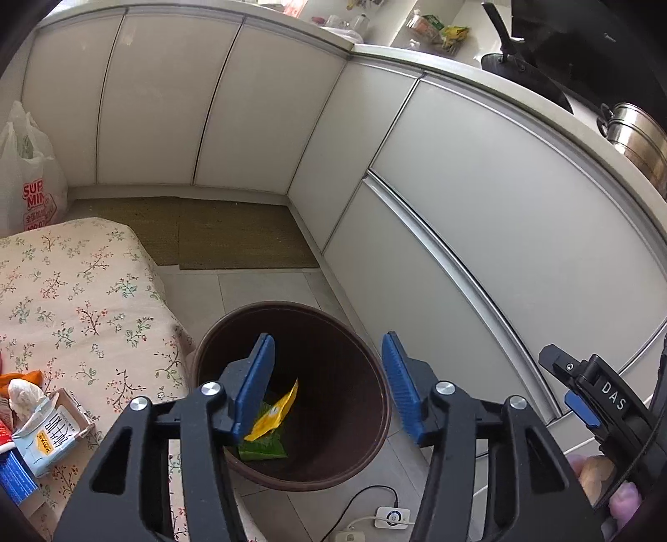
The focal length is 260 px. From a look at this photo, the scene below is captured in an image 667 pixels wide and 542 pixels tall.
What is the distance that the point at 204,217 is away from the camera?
0.856 m

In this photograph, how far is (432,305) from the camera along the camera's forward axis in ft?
1.661

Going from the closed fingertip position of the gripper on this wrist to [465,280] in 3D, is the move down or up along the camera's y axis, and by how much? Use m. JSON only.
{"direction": "up", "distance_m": 0.027}

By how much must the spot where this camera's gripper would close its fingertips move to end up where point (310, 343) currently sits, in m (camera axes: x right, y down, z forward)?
(-0.029, 0.076, 0.281)

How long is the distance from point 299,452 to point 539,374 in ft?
1.551

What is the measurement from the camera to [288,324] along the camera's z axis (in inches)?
15.13

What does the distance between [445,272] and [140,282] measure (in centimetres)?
54.1

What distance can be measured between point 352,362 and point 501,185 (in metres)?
0.405

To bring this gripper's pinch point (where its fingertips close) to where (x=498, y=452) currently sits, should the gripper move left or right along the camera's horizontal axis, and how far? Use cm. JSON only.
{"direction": "right", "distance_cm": 5.5}

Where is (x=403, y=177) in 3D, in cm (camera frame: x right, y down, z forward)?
(17.5, -23.1, 55.5)

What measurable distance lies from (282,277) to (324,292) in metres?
0.148

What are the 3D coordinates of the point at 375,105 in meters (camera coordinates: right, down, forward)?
(0.134, -0.483, 0.604)

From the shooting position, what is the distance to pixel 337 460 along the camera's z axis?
0.305 m

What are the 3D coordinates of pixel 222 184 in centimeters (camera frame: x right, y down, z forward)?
(-41.1, -35.3, 89.5)

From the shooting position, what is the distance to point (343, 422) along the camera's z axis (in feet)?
1.237

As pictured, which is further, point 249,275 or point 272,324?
point 249,275

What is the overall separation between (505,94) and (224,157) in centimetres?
87.7

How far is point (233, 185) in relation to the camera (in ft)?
3.009

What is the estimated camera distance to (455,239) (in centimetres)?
45.7

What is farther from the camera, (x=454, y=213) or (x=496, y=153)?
(x=454, y=213)

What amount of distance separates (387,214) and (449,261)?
202 millimetres

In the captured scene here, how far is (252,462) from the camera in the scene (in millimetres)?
388

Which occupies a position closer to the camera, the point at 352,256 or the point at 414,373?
the point at 414,373

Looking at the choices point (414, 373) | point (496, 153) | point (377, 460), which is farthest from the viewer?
point (377, 460)

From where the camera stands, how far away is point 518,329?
1.141ft

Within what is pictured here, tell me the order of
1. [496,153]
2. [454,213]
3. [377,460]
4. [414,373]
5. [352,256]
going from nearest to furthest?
[414,373], [496,153], [454,213], [377,460], [352,256]

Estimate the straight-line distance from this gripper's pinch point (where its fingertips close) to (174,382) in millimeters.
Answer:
233
